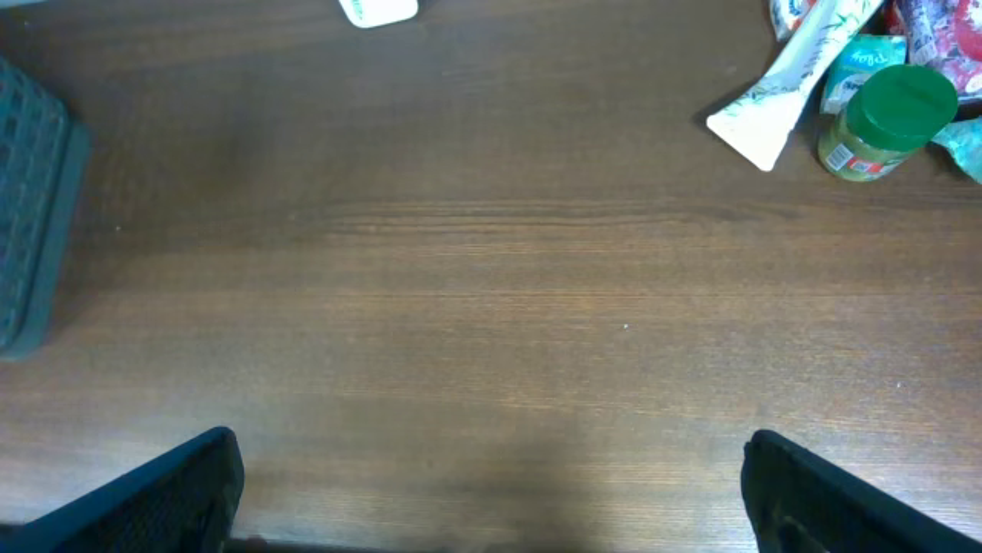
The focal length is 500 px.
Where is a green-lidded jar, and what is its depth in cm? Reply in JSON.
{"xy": [901, 108], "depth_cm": 39.0}
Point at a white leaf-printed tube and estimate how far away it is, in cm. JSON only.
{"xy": [755, 122], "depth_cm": 46.9}
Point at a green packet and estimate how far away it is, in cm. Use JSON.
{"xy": [870, 52], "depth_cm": 46.3}
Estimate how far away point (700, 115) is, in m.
0.51
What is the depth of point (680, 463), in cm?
43.4
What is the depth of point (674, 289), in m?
0.47
